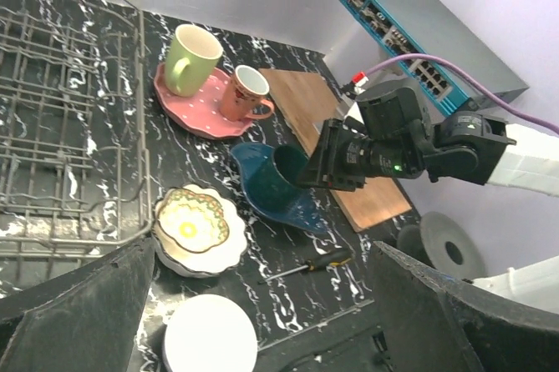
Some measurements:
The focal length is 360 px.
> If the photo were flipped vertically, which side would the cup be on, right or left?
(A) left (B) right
A
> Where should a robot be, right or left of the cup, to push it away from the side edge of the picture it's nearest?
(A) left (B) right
A
